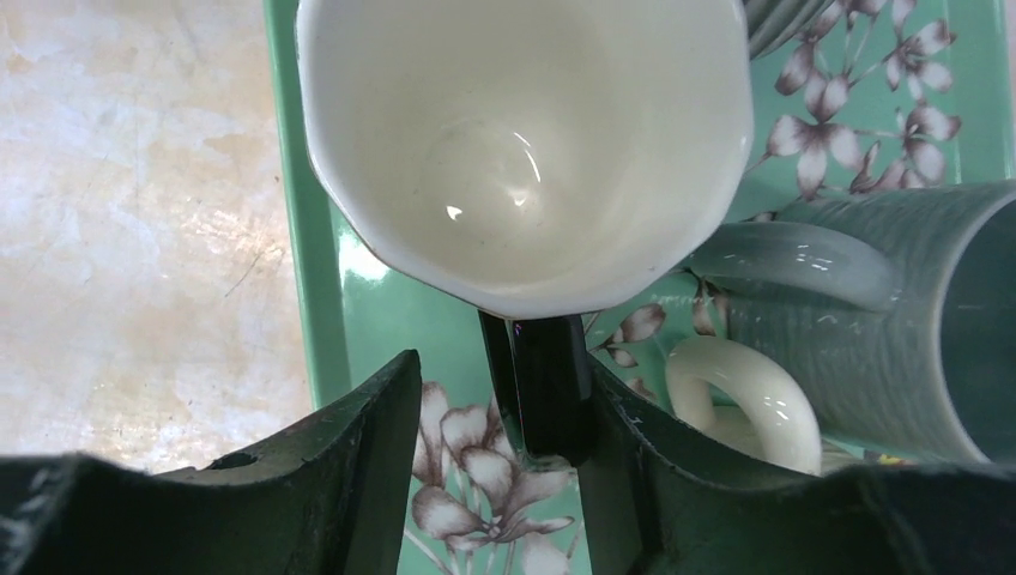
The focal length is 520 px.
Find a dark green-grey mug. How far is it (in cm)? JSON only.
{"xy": [869, 280], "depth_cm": 14.1}
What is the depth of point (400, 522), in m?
0.119
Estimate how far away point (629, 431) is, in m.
0.088
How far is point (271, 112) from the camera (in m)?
0.192
